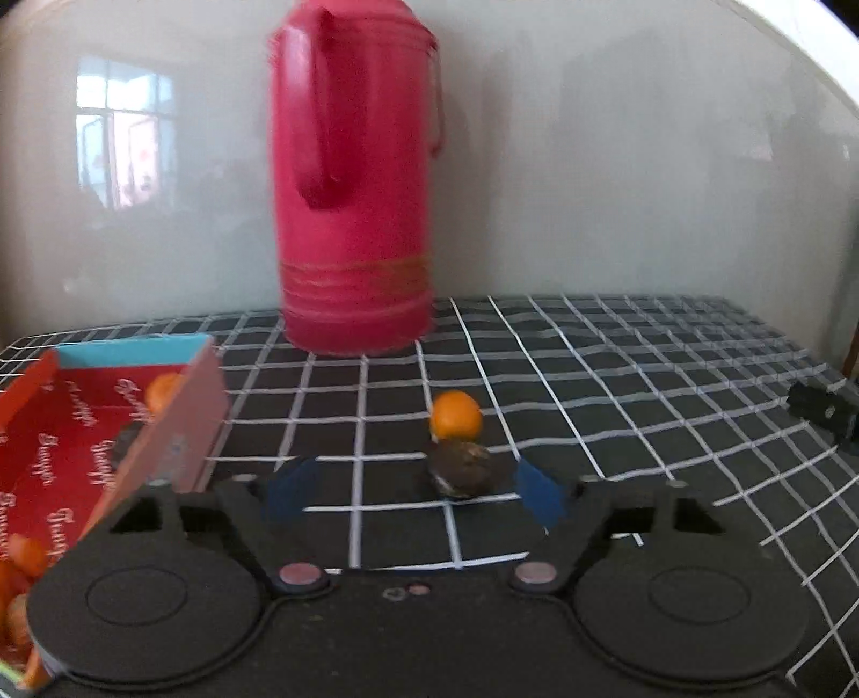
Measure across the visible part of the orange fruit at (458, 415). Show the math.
Physical span: about 3.0 cm
Edges: (430, 415), (481, 415)
Span in pixels = 481 - 430 = 51 px
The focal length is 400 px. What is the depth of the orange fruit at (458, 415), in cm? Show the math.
Distance from the camera = focal length * physical span / span in pixels = 400 * 3.0 / 51 = 23.5 cm
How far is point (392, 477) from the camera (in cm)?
21.9
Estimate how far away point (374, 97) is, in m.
0.252
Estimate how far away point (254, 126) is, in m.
0.375
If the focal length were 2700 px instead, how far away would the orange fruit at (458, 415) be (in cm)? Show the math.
Distance from the camera = focal length * physical span / span in pixels = 2700 * 3.0 / 51 = 158.8 cm
